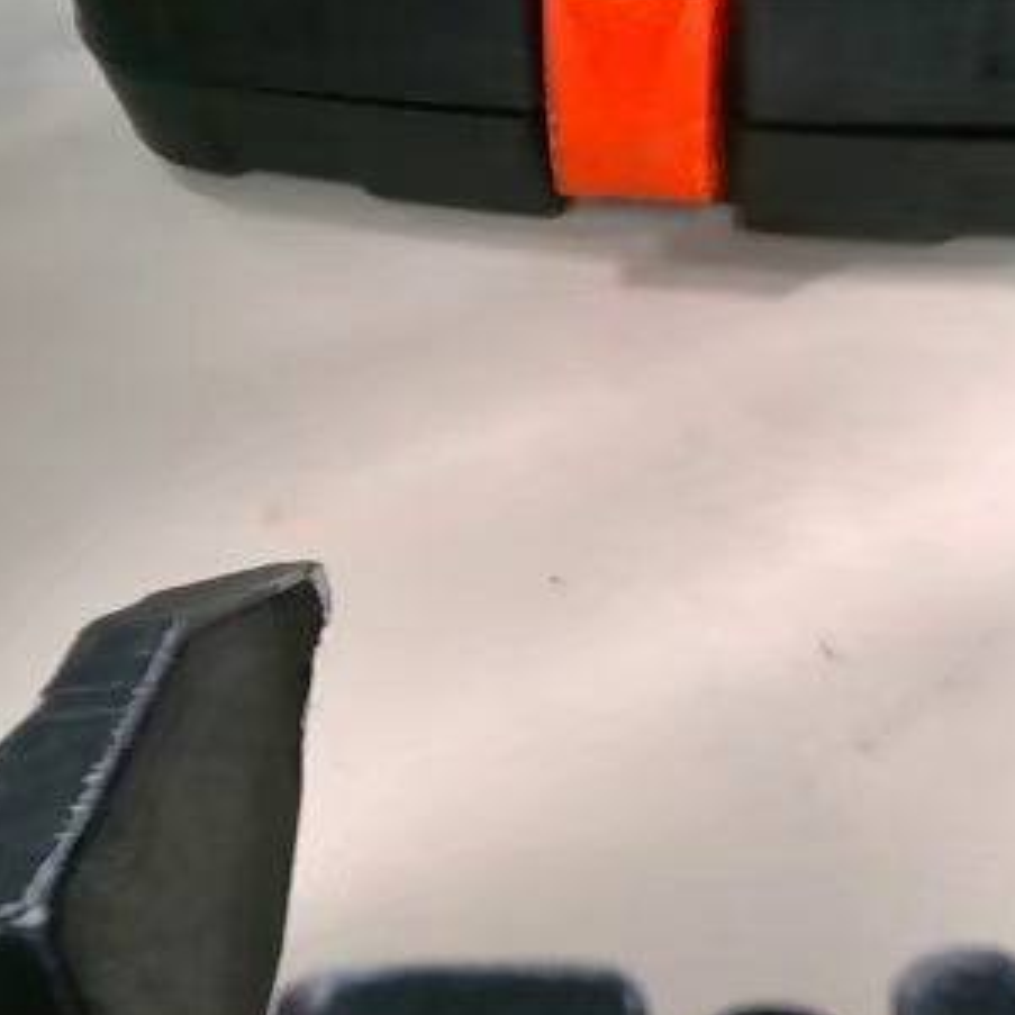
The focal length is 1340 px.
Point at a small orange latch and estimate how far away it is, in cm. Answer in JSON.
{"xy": [632, 48], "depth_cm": 19.7}
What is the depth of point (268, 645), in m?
0.088
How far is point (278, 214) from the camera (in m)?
0.245
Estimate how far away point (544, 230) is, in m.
0.233
